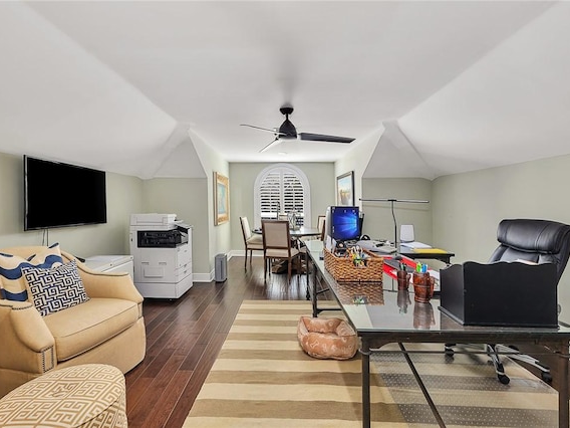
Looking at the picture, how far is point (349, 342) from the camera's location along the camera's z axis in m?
2.41

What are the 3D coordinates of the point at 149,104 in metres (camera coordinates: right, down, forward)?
(-1.35, -1.08, 3.09)

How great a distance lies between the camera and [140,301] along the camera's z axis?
255 cm

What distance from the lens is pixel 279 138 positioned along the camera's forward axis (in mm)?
3297

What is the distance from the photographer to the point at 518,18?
167cm

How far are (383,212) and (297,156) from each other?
7.27ft

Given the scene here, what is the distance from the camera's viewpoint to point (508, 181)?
10.7 ft

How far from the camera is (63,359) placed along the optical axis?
1.86 meters

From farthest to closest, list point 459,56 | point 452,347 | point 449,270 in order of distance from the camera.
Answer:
point 452,347 → point 459,56 → point 449,270

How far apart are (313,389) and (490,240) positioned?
9.15ft

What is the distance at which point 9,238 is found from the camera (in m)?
2.62

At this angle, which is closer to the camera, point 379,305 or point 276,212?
point 379,305

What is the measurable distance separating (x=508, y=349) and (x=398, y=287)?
165cm

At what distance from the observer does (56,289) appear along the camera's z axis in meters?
2.22

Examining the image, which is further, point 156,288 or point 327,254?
point 156,288

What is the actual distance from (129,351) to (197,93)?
2222mm

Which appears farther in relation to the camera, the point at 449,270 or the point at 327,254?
the point at 327,254

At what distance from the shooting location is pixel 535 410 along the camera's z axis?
182cm

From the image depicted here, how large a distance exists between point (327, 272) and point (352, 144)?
3.64 m

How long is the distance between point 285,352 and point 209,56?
231 centimetres

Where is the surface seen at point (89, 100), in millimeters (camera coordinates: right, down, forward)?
(-1592, -921, 2542)

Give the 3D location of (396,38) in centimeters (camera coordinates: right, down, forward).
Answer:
(69, -109, 193)

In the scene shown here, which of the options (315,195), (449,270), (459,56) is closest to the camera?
(449,270)
